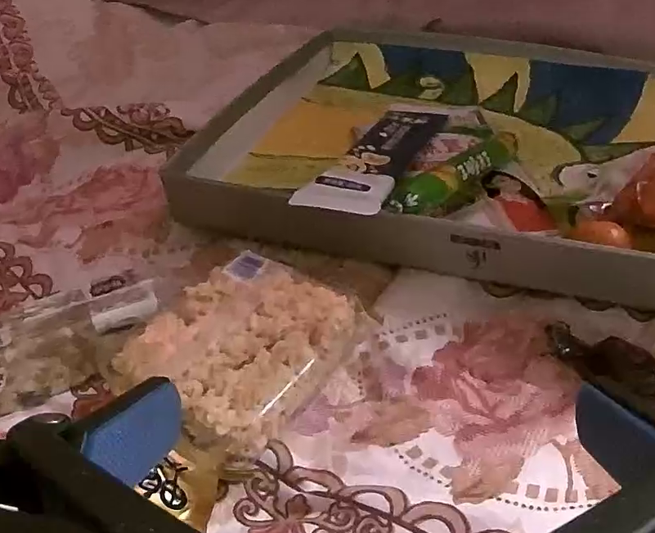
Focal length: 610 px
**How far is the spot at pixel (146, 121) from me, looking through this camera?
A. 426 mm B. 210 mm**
A.

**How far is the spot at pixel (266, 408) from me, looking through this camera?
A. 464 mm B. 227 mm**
B.

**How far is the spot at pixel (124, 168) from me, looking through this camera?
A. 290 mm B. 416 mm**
B.

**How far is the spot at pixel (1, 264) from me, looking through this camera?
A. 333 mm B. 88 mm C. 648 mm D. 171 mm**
A.

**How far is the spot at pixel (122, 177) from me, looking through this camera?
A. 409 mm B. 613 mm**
A.

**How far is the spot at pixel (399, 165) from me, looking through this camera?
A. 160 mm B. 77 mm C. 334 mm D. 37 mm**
C.

